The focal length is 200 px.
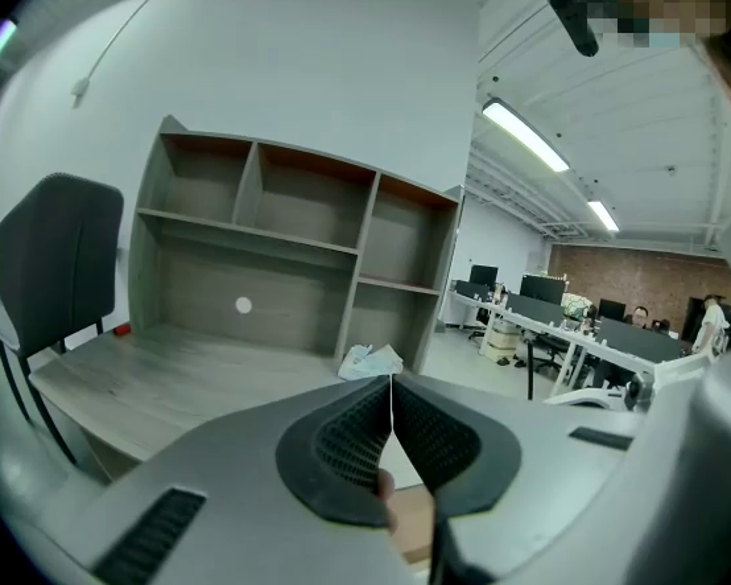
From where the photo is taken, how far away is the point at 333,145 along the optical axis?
513mm

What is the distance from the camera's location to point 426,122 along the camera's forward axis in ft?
1.78

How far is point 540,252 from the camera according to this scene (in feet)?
12.37

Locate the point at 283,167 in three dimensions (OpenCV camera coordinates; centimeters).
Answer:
(-24.9, -36.2, 50.5)

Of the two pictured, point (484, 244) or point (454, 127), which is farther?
point (484, 244)

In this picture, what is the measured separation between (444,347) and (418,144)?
2.70 m

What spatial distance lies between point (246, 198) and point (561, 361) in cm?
400.2

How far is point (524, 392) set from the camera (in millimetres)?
1669

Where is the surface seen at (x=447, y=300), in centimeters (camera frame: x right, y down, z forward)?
(153.5, 16.2, 353.2)

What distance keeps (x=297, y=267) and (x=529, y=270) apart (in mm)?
5217

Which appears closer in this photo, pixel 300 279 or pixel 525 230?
pixel 300 279

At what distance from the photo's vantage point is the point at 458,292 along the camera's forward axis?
3322mm

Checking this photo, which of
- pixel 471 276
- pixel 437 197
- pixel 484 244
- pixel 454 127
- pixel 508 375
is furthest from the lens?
pixel 484 244

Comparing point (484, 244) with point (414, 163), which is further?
point (484, 244)

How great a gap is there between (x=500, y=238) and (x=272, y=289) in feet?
14.53

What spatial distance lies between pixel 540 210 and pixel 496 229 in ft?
3.39

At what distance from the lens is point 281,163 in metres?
0.48

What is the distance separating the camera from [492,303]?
2.63 metres

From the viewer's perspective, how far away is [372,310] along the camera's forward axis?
25.86 inches

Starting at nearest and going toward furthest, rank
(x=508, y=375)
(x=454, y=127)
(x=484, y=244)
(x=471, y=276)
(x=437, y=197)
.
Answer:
1. (x=437, y=197)
2. (x=454, y=127)
3. (x=508, y=375)
4. (x=471, y=276)
5. (x=484, y=244)

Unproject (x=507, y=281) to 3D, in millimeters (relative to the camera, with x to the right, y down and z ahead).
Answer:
(3118, -196, 3768)

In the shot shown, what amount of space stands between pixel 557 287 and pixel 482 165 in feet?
6.33

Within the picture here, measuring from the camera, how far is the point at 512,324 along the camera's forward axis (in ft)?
7.68
